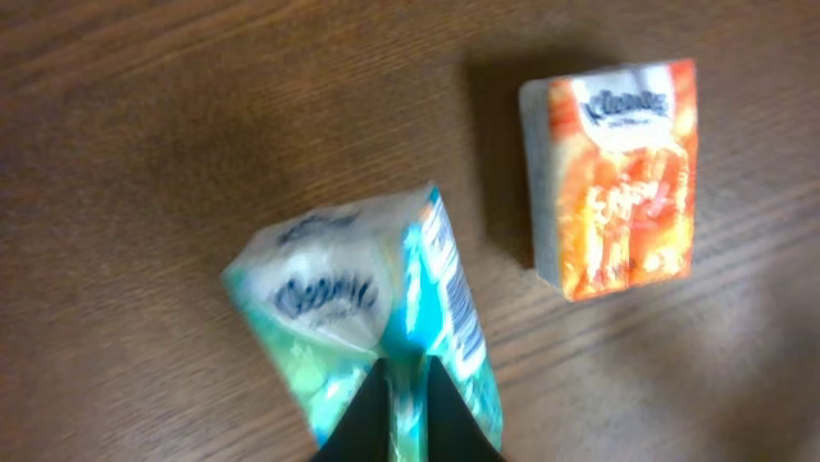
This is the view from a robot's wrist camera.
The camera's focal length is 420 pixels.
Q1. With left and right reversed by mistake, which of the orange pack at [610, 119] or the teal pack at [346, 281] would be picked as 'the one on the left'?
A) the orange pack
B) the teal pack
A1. A)

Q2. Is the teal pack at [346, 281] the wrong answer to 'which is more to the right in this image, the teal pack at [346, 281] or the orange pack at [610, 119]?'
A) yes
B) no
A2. A)

